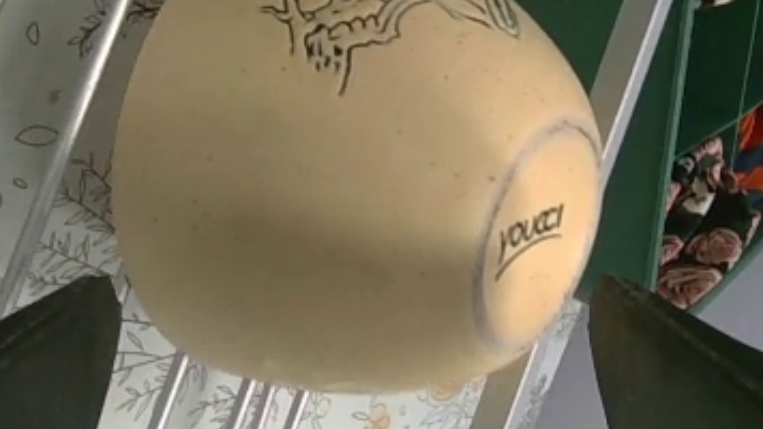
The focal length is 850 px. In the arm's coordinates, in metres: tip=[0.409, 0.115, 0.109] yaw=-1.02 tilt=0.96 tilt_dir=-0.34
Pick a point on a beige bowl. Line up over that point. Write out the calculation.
Beige bowl: at (354, 174)
Where the gripper would land: (350, 293)
Gap right in the picture ~ 0.001 m
Gap up in the picture ~ 0.021 m
Picture right, in the arm's axes = (cos(yaw), sin(yaw)) = (cos(-1.02), sin(-1.02)) = (0.523, -0.852)
Picture up, in the arm's axes = (-sin(yaw), cos(yaw)) = (0.852, 0.523)
Move = gap right * picture right + gap up * picture up = 0.001 * (0.523, -0.852) + 0.021 * (0.852, 0.523) = (0.018, 0.010) m
Target = tip + move = (0.409, 0.115) + (0.018, 0.010) = (0.427, 0.125) m
Length of the move = sqrt(0.018**2 + 0.010**2) = 0.021 m
Lined up already (within 0.02 m)? 0.021 >= 0.02, so no
